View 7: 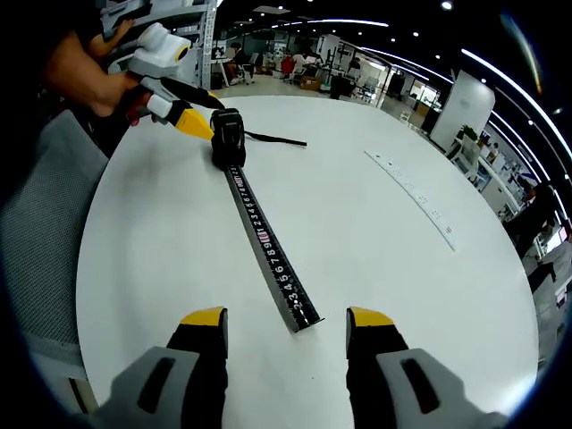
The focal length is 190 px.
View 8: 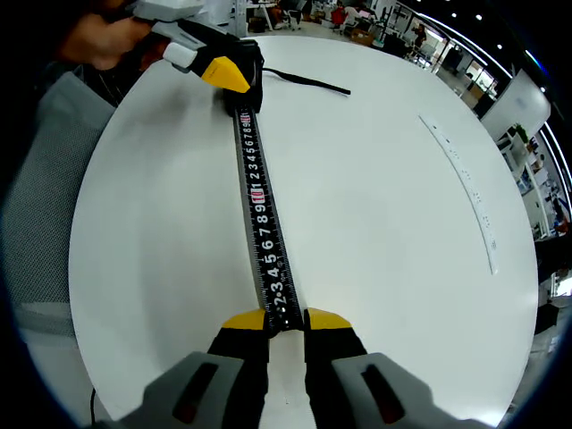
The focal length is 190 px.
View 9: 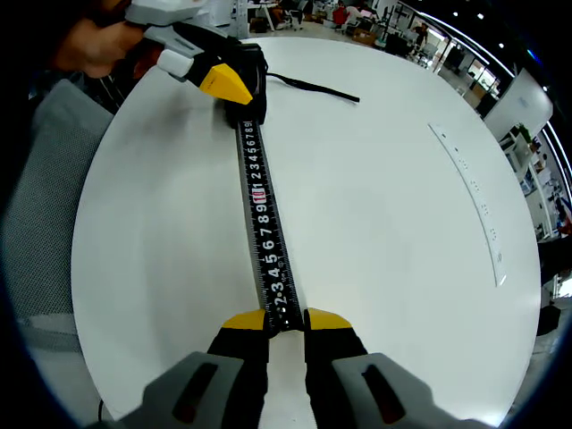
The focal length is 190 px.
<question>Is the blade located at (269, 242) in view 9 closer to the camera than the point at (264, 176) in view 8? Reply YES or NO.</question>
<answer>YES</answer>
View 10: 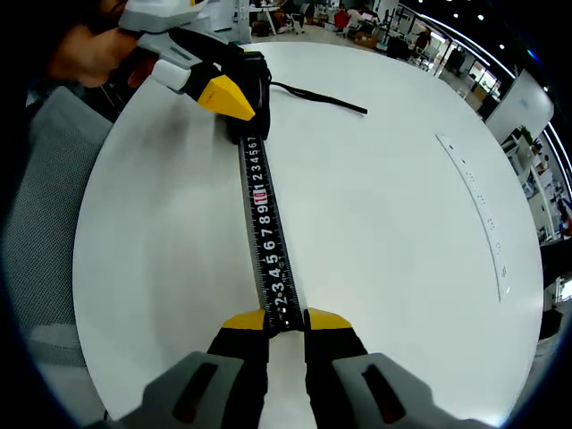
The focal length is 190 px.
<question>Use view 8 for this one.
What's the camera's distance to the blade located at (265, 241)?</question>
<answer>12.6cm</answer>
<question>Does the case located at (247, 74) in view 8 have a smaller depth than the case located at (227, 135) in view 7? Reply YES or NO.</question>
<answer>YES</answer>
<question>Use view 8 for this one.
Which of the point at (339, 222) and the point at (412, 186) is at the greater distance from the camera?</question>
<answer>the point at (412, 186)</answer>
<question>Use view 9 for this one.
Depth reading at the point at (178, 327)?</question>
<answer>11.1cm</answer>
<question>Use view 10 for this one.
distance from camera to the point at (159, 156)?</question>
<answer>17.0cm</answer>
